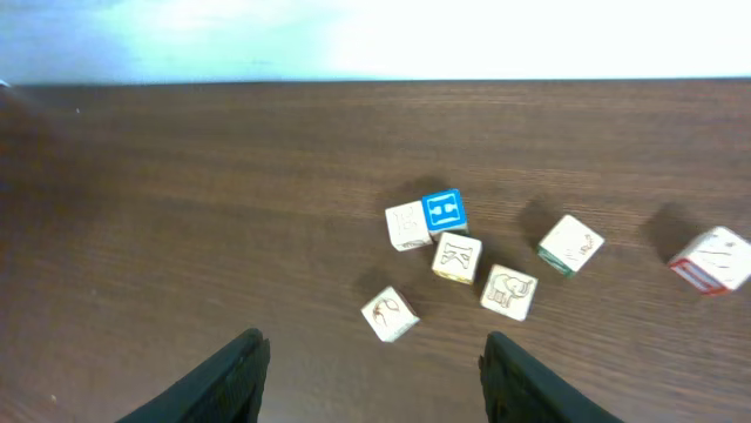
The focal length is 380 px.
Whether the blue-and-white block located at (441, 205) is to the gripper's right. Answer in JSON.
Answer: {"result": true}
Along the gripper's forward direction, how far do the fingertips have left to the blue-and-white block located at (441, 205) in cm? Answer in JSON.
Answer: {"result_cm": 20.7}
